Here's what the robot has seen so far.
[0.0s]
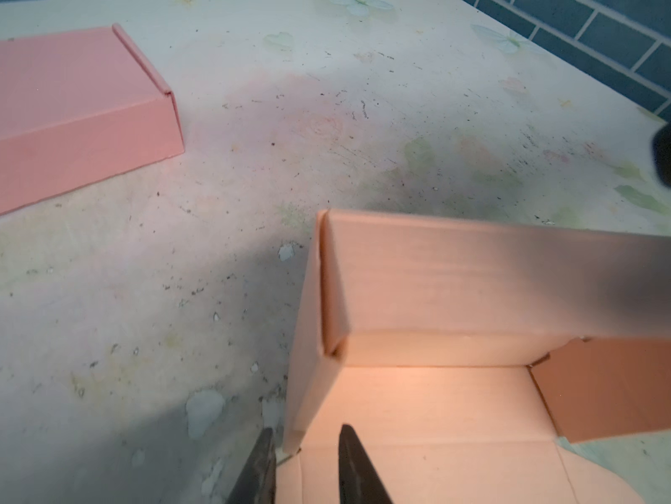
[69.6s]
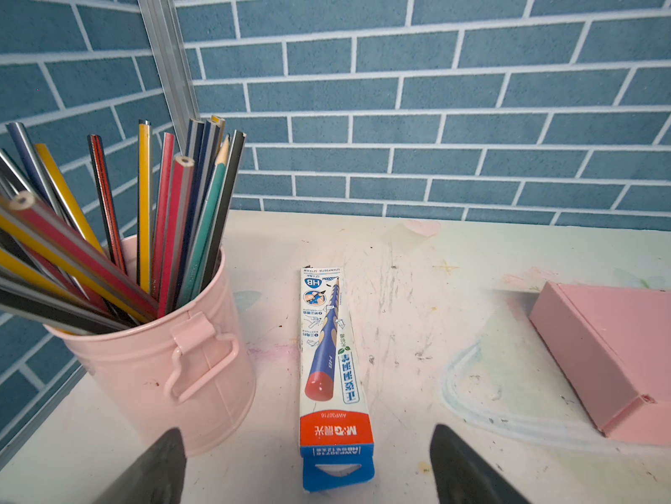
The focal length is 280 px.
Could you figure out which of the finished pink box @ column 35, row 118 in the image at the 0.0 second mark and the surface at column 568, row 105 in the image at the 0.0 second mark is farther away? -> surface at column 568, row 105 in the image at the 0.0 second mark
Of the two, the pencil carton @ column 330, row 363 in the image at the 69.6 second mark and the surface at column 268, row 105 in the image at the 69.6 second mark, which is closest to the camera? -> pencil carton @ column 330, row 363 in the image at the 69.6 second mark
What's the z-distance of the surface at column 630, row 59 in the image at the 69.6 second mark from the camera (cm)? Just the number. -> 37.4
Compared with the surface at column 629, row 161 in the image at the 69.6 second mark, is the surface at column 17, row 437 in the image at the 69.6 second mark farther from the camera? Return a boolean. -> false
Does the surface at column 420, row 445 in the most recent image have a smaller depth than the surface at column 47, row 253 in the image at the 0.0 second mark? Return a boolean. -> false
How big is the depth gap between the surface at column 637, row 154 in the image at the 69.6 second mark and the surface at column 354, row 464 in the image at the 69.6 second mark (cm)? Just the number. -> 24.6
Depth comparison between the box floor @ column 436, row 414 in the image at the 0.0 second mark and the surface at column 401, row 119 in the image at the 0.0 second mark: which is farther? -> surface at column 401, row 119 in the image at the 0.0 second mark
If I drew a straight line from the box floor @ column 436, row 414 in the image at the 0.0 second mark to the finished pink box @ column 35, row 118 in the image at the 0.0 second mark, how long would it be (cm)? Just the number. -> 27.9
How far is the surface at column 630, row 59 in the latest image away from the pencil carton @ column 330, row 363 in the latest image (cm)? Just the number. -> 46.0
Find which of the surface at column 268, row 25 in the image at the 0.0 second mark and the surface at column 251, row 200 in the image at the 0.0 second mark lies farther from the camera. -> surface at column 268, row 25 in the image at the 0.0 second mark
